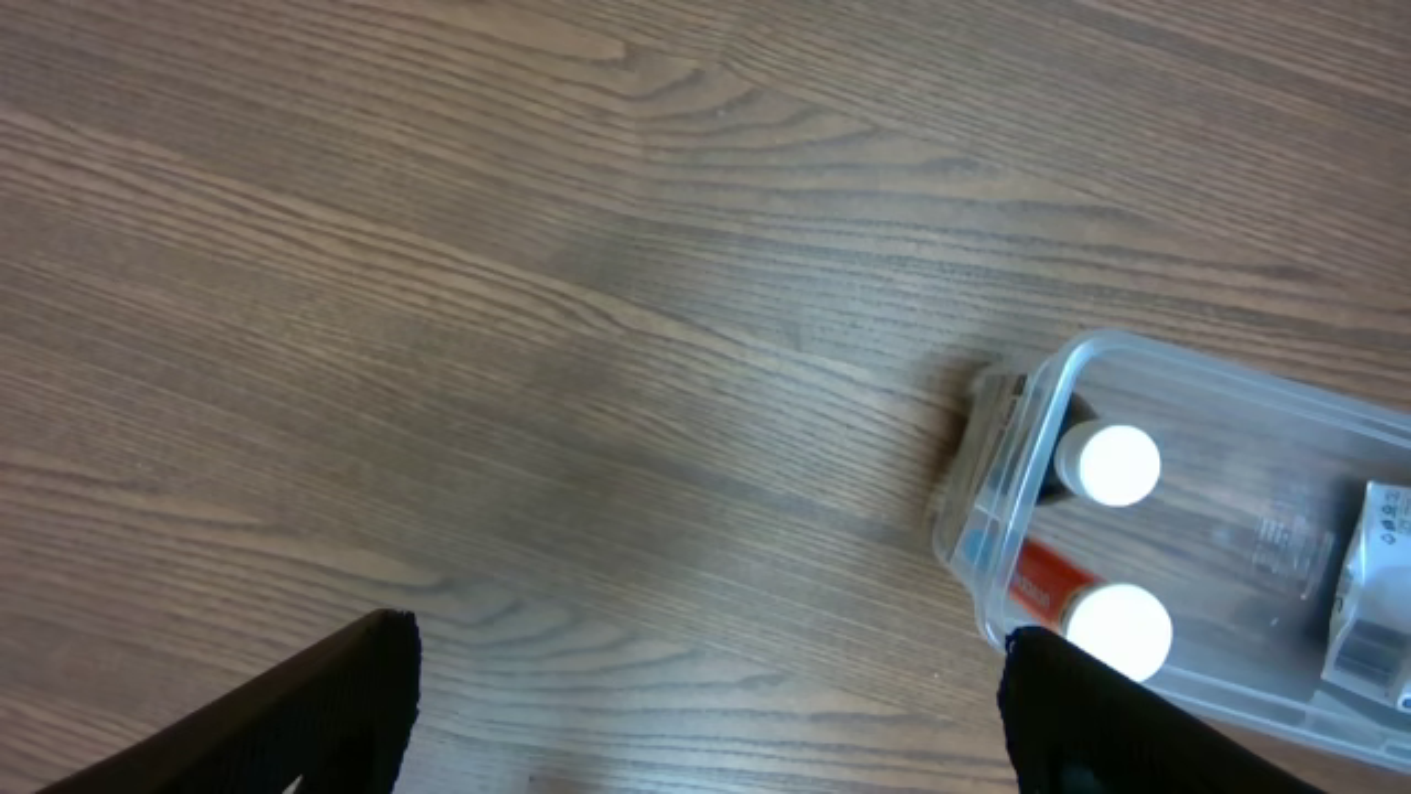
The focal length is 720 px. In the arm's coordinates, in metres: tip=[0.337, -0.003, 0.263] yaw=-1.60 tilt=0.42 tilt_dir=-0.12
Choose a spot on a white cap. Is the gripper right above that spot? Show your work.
White cap: at (1118, 629)
Spot straight below the gripper: (683, 445)
Error right in the picture ≈ 0.142 m
Error up in the picture ≈ -0.045 m
Picture right, in the arm's axes = (cos(yaw), sin(yaw)) = (cos(-1.60), sin(-1.60)) = (-0.029, -1.000)
Picture up, in the arm's axes = (-sin(yaw), cos(yaw)) = (1.000, -0.029)
Move = error right × picture right + error up × picture up = 0.142 × (-0.029, -1.000) + (-0.045) × (1.000, -0.029) = (-0.049, -0.141) m
Target = tip + move = (0.337, -0.003) + (-0.049, -0.141) = (0.288, -0.144) m
Length of the move = √((-0.049)² + (-0.141)²) = 0.149 m
Lined up (within 0.02 m)? 0.149 ≥ 0.02, so no
